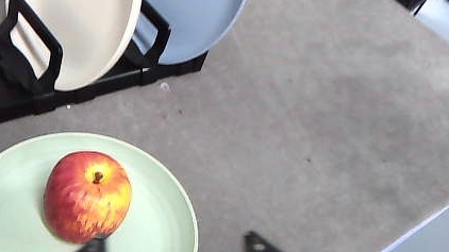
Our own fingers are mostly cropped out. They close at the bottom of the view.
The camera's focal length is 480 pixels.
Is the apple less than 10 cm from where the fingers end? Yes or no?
No
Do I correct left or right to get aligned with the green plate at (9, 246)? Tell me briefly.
The green plate? left.
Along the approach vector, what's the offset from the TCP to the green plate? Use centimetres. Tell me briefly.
23.2 cm along the approach axis.
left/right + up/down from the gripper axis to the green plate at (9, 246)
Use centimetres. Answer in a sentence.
It's 13.8 cm to the left and 14.1 cm down in the gripper's frame.
